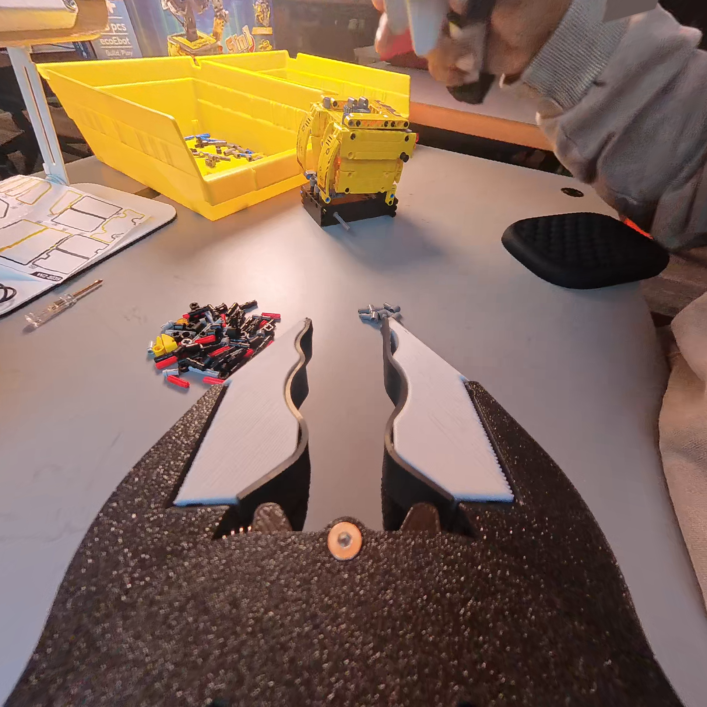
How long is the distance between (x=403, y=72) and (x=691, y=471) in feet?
3.367

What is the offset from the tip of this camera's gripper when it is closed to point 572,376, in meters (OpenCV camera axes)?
(0.178, 0.033, 0.089)

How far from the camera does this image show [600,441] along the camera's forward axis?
20.6 centimetres

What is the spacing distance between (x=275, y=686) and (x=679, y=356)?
366mm

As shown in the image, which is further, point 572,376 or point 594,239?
point 594,239

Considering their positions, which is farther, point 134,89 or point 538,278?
point 134,89

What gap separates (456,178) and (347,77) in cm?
29.1

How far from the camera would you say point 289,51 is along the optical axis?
619mm

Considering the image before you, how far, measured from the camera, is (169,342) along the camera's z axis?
22.5 centimetres

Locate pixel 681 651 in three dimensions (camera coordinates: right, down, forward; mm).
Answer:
(154, 139, 139)

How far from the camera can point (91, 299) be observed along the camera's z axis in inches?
10.18

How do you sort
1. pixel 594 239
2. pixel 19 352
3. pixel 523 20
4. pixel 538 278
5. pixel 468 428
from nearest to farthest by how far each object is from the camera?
pixel 468 428 → pixel 19 352 → pixel 523 20 → pixel 538 278 → pixel 594 239

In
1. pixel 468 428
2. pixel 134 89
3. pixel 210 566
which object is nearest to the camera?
pixel 210 566

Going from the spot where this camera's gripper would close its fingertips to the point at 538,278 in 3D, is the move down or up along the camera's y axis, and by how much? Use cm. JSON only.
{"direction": "up", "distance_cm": 6.8}

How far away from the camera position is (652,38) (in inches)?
9.76

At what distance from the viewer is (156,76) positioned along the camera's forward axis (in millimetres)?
448

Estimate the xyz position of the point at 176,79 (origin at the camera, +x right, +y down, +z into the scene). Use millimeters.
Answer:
(-279, -433, 469)

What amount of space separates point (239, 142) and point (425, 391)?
0.593 meters

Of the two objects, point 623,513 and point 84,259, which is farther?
point 84,259

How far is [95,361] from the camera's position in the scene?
0.715 feet

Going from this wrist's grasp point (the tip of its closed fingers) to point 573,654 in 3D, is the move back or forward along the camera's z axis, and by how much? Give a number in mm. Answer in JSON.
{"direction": "back", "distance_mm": 112}

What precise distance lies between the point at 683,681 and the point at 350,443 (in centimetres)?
18.3

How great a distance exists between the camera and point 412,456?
72 millimetres

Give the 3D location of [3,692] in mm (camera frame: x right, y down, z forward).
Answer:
(-138, 133, 117)

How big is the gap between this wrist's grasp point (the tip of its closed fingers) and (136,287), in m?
0.237

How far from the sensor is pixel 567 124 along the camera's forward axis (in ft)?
0.982

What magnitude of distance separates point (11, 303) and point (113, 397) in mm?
140
